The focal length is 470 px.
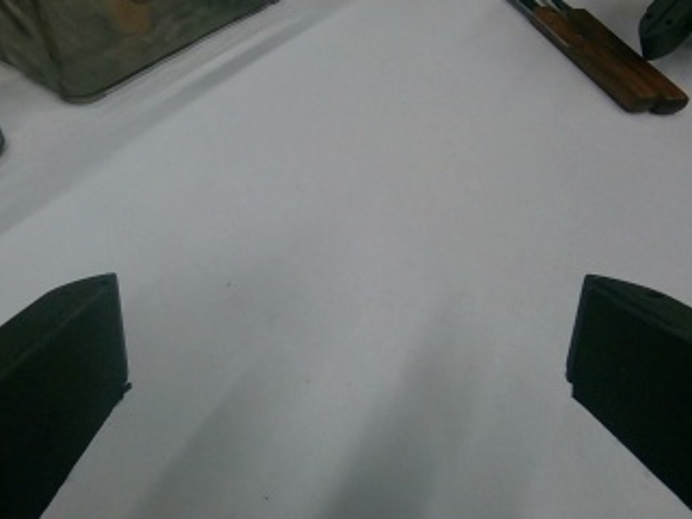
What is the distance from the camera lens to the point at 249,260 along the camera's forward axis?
0.156 m

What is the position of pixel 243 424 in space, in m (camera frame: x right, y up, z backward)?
(-0.028, -0.044, -0.124)

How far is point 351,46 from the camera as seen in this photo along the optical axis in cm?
25.2

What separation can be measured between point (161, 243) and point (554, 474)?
0.137m

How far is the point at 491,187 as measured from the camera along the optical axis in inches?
7.95

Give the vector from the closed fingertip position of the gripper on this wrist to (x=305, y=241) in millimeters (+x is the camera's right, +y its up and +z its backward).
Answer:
(-13, 14, -52)

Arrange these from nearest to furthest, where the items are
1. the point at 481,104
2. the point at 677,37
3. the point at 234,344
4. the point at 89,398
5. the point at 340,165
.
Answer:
1. the point at 89,398
2. the point at 234,344
3. the point at 340,165
4. the point at 481,104
5. the point at 677,37

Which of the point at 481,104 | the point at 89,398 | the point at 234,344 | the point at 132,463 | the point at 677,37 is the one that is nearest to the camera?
the point at 89,398

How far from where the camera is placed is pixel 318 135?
202 mm

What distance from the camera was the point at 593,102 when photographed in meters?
0.258

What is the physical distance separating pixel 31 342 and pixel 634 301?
90mm

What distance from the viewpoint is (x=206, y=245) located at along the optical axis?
0.156 metres

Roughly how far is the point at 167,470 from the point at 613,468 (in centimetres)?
12.2

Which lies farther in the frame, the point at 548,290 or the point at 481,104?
the point at 481,104

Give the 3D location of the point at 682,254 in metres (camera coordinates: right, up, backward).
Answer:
(0.132, 0.002, -0.198)

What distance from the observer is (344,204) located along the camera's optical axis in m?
0.180

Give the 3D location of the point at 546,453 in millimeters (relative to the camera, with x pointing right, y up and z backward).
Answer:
(56, -54, -136)

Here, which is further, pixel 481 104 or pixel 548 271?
pixel 481 104

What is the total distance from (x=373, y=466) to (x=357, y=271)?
0.063 metres

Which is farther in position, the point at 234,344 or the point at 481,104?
the point at 481,104

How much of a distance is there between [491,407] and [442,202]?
0.083 meters

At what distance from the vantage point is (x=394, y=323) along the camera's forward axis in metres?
0.153

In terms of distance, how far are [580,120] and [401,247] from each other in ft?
0.452

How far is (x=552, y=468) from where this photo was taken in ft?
0.440

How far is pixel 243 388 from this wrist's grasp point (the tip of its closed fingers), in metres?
0.043

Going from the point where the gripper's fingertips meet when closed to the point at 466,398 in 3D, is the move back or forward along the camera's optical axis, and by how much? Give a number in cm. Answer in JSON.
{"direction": "forward", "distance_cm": 2.8}

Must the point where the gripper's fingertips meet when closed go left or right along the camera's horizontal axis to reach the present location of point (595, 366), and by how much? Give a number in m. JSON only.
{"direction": "right", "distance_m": 0.043}
